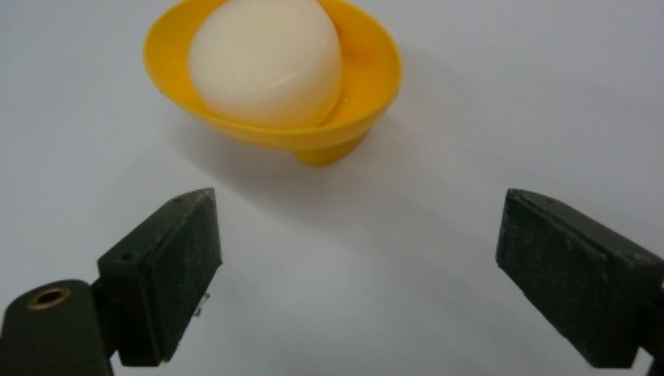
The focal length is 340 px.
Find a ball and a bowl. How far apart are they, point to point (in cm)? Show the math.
Ball: at (268, 65), depth ≈ 13.3 cm
Bowl: at (368, 94), depth ≈ 15.1 cm
Gap in the image plane ≈ 4.2 cm
Depth gap = 15.1 - 13.3 = 1.8 cm
Distance = √(gap in the image plane² + depth gap²) = √(4.2² + 1.8²) = 4.6 cm
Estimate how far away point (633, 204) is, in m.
0.140
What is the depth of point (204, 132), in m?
0.207
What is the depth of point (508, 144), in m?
0.162
